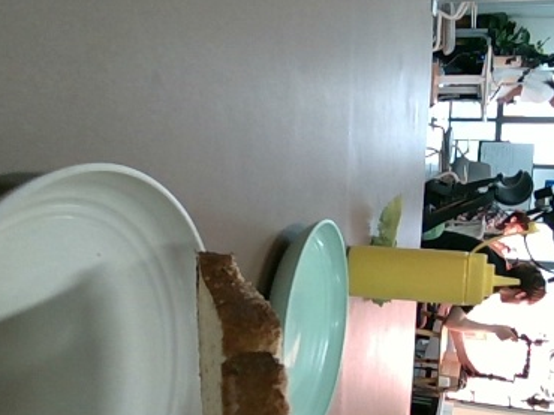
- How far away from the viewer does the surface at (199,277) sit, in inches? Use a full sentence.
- The distance between the lens and the surface at (199,277) is 7.6 in.
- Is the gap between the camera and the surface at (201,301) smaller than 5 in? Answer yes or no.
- No.
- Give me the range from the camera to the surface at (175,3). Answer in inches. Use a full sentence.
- The range from the camera to the surface at (175,3) is 13.1 in.
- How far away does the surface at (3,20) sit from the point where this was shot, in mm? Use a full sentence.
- The camera is separated from the surface at (3,20) by 221 mm.
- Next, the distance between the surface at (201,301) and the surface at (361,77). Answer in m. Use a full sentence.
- Measured in 3D, the distance from the surface at (201,301) to the surface at (361,77) is 0.615 m.
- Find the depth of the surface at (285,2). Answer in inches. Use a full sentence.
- From the lens, the surface at (285,2) is about 19.3 in away.
